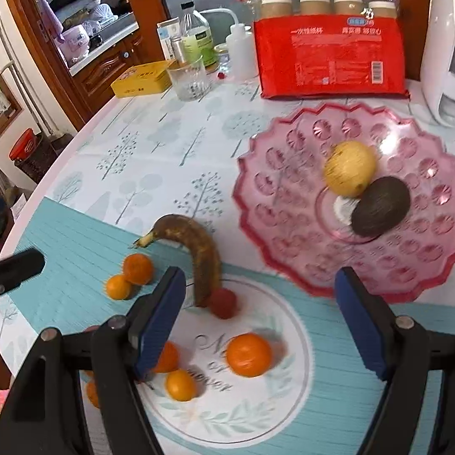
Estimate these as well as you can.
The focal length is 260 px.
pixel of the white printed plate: x=284, y=396
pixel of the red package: x=333, y=60
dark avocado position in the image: x=381, y=207
